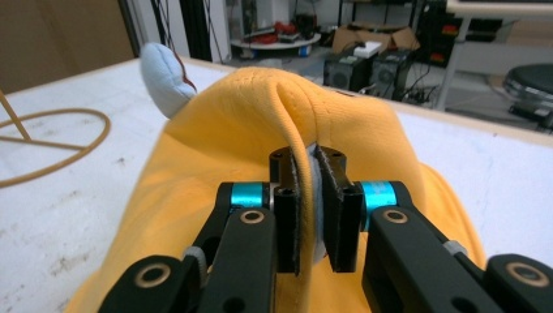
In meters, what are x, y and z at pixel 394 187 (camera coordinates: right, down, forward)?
(0.035, 0.009, 0.084)

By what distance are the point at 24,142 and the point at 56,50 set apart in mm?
1602

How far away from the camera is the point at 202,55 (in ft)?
4.480

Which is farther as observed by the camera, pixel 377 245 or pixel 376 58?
pixel 376 58

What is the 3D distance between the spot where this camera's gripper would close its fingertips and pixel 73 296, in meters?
0.153

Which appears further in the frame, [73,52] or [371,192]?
[73,52]

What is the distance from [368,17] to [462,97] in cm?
149.7

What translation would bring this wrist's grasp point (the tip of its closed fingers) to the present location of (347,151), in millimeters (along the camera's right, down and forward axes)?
(24, -8, 20)

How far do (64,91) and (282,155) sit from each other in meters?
0.481

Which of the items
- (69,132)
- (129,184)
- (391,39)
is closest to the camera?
(129,184)

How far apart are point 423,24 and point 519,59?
3.781ft

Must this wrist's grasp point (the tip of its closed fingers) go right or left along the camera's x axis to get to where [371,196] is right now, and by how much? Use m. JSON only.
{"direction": "right", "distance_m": 0.018}

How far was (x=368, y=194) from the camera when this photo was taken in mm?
81

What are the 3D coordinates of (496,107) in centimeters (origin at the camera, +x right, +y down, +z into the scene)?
(143.5, -31.5, 183.7)

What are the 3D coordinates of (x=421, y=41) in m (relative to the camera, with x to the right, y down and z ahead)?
(1.242, -0.981, 2.408)

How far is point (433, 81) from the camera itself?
2.156m

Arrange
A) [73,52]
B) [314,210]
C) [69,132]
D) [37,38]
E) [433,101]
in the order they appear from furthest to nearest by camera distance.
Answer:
[433,101]
[73,52]
[37,38]
[69,132]
[314,210]

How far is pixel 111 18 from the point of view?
1.657 meters

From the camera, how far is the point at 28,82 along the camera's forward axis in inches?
58.01

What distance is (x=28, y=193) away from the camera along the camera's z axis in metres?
0.240

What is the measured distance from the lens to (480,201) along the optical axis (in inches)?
8.48

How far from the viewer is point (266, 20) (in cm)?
289.8

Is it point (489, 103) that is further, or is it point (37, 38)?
point (489, 103)

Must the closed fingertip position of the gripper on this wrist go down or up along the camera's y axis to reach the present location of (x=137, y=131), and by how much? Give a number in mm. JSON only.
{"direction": "up", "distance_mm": 35}

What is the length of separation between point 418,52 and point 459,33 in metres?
1.166

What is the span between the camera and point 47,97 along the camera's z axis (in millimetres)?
420

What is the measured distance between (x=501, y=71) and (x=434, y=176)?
1630 millimetres
